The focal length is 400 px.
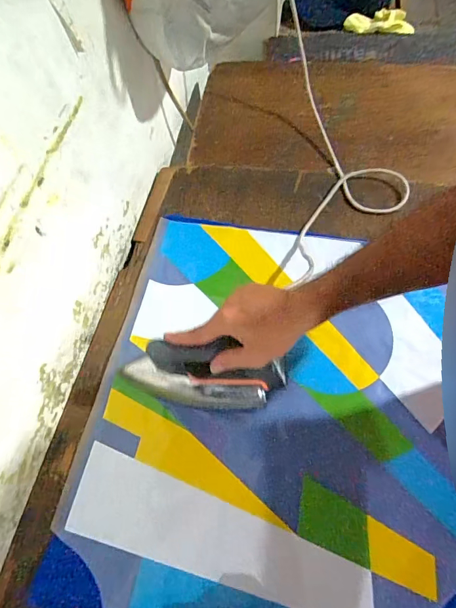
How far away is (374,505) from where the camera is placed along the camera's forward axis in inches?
19.12

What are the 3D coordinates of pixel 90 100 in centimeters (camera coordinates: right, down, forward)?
(-17.5, -26.1, 52.5)

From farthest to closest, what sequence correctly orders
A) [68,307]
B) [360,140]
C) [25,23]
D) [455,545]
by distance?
[360,140], [68,307], [455,545], [25,23]

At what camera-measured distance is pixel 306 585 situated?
0.451 meters

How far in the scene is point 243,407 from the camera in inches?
21.41

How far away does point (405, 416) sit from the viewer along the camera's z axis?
52.5 centimetres

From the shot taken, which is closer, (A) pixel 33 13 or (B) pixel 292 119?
(A) pixel 33 13

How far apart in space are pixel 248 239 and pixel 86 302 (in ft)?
0.916

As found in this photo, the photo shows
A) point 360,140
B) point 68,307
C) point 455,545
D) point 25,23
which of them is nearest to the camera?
point 25,23

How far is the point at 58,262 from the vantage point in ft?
1.690

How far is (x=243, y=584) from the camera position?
45.5 centimetres

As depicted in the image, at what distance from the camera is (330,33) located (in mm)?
908

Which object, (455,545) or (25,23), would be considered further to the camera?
(455,545)

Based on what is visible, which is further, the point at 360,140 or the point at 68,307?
the point at 360,140

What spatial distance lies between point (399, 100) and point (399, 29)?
235 millimetres

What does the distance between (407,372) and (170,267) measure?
40.1 cm

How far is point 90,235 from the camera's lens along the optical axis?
1.908 ft

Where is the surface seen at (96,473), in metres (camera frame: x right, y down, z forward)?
(-0.171, 0.221, 0.525)

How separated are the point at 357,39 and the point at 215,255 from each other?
0.647 metres

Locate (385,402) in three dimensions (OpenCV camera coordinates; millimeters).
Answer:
(216, 134, 536)

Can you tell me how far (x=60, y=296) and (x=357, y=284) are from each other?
0.377m

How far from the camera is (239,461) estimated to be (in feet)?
1.704

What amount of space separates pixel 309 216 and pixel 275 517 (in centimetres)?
48.5
